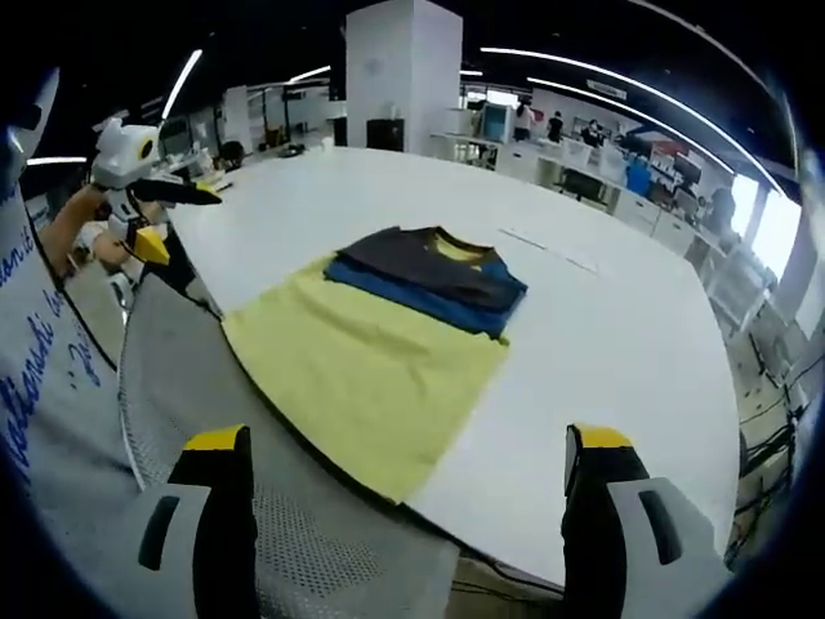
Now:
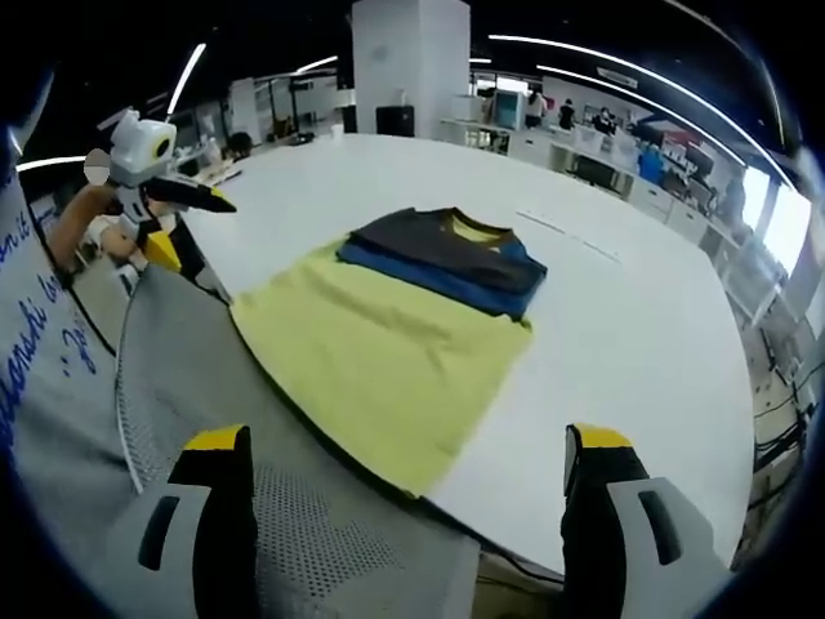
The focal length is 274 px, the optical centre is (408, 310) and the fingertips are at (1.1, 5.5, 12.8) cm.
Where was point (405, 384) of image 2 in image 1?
[387, 399]
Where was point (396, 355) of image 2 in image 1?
[379, 371]
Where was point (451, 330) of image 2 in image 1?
[432, 348]
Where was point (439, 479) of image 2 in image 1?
[419, 486]
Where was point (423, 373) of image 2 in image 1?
[404, 388]
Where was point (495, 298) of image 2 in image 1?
[475, 316]
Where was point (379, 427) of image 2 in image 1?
[363, 438]
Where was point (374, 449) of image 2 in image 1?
[358, 459]
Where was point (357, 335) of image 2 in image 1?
[342, 352]
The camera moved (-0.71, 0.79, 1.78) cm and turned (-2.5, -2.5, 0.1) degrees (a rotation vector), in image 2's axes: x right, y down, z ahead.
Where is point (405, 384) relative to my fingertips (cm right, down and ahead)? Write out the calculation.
Match in image 1: (387, 399)
Lens distortion: small
Without the rotation = (387, 399) rotated by (2.5, 2.5, -0.1) degrees = (399, 386)
Disparity in x = 399 - 405 = -6 px, too small to triangulate
Estimated depth ~ 27.3 cm
Right of the camera ~ -0.3 cm
Down from the camera ~ 7.7 cm
Offset = (right, down, depth) - fingertips = (-0.3, 7.7, 27.3) - (1.1, 5.5, 12.8) = (-1.4, 2.2, 14.5) cm
Between the fingers? no
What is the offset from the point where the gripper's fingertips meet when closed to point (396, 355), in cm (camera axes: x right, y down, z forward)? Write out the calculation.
Match in image 1: (379, 371)
Lens distortion: small
Without the rotation = (379, 371) rotated by (2.5, 2.5, -0.1) degrees = (391, 358)
Disparity in x = 391 - 396 = -5 px, too small to triangulate
Estimated depth ~ 30.0 cm
Right of the camera = (x - centre x) * depth / focal length = (396 - 408) * 30.0 / 274 = -1.3 cm
Down from the camera = (y - centre y) * depth / focal length = (355 - 310) * 30.0 / 274 = 4.9 cm
Offset = (right, down, depth) - fingertips = (-1.3, 4.9, 30.0) - (1.1, 5.5, 12.8) = (-2.4, -0.6, 17.2) cm
Between the fingers? no
